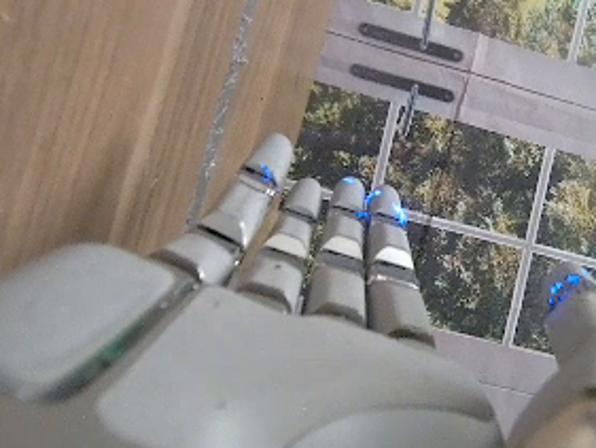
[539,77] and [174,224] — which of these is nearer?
[174,224]

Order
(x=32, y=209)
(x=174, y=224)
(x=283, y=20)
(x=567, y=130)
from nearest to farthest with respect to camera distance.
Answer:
1. (x=32, y=209)
2. (x=174, y=224)
3. (x=283, y=20)
4. (x=567, y=130)

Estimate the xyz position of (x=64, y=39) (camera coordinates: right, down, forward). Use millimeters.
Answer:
(-68, -52, 166)

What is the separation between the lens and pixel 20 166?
0.166 m

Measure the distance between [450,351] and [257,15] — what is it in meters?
0.410

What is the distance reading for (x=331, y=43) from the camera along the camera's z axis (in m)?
0.552

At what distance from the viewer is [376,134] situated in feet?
1.801

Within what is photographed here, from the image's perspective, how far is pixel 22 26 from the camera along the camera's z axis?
0.149 m

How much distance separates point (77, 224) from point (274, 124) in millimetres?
254

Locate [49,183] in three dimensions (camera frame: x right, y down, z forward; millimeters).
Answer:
(-77, -13, 181)

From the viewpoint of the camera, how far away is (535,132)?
517mm

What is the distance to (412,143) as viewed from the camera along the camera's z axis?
542 mm

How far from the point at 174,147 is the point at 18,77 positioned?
0.359 ft

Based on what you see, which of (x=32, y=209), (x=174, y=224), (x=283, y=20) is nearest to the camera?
(x=32, y=209)

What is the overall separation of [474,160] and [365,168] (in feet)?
0.424

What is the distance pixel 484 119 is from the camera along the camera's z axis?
20.71 inches

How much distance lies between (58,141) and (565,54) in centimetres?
53.7

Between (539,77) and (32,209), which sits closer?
(32,209)

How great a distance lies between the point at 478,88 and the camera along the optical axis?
52.5 centimetres

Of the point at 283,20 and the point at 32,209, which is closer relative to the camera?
the point at 32,209

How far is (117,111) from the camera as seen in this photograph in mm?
205

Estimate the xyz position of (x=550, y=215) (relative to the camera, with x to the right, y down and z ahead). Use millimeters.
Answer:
(305, -8, 521)

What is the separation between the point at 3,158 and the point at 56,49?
0.109 ft
